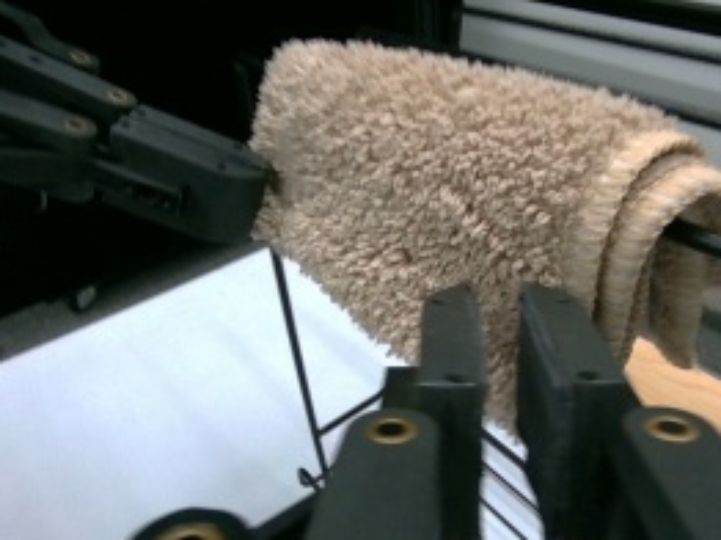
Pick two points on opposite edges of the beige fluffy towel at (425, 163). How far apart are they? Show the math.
Real span ≈ 13.9 cm
Endpoints: (270, 60), (694, 343)
Apparent span = √((694 − 270)² + (343 − 60)²) = 510 px
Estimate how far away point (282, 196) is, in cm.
17.5
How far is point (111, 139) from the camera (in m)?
0.154
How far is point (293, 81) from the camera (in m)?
0.167
